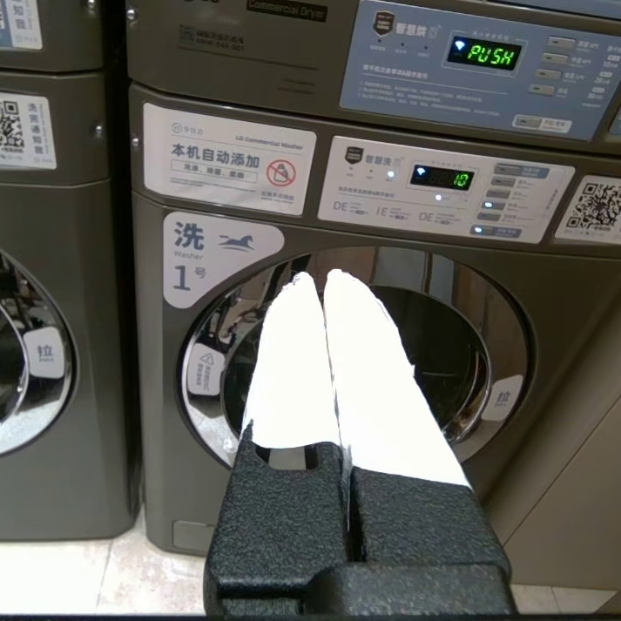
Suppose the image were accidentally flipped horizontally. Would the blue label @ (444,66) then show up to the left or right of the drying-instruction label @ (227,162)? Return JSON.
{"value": "left"}
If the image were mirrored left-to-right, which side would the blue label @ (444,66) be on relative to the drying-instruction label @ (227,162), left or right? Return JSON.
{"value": "left"}
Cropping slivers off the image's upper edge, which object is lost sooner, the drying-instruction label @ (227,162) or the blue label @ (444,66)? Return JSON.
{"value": "the blue label"}
